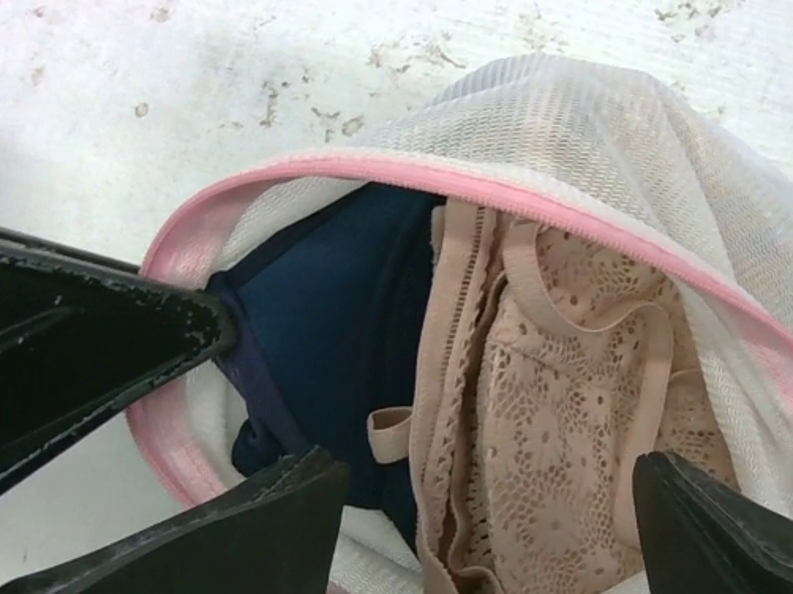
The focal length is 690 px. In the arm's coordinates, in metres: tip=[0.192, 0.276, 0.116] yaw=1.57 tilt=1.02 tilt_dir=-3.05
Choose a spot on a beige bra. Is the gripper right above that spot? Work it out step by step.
Beige bra: at (561, 390)
Spot straight below the gripper: (494, 463)
Gap right in the picture ≈ 0.016 m
Gap up in the picture ≈ 0.017 m
Picture right, in the arm's axes = (cos(yaw), sin(yaw)) = (cos(1.57), sin(1.57)) = (0.001, 1.000)
Picture up, in the arm's axes = (-sin(yaw), cos(yaw)) = (-1.000, 0.001)
Move = gap right × picture right + gap up × picture up = 0.016 × (0.001, 1.000) + 0.017 × (-1.000, 0.001) = (-0.017, 0.016) m
Goal = tip + move = (0.192, 0.276) + (-0.017, 0.016) = (0.175, 0.292) m
Length of the move = √((-0.017)² + 0.016²) = 0.023 m
Lined up (within 0.02 m)? 0.023 ≥ 0.02, so no
